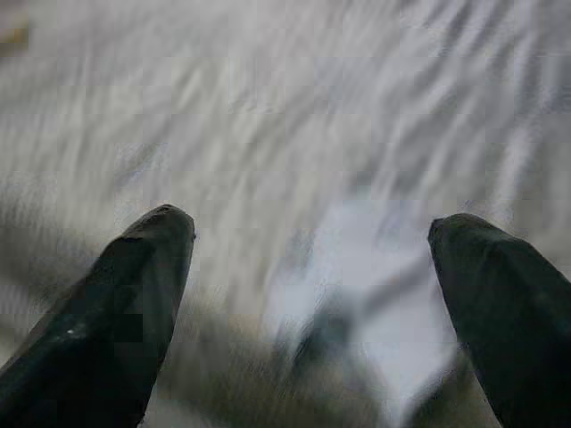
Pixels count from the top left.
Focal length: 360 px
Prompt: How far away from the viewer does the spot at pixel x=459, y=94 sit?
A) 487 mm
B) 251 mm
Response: B

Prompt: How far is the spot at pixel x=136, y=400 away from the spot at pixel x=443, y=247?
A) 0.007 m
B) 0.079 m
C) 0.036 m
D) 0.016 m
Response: B

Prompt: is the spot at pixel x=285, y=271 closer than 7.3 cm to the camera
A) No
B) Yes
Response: A

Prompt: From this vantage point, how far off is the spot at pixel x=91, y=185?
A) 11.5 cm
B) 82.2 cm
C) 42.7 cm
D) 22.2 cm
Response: D

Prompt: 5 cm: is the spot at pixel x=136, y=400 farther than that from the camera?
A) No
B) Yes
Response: B

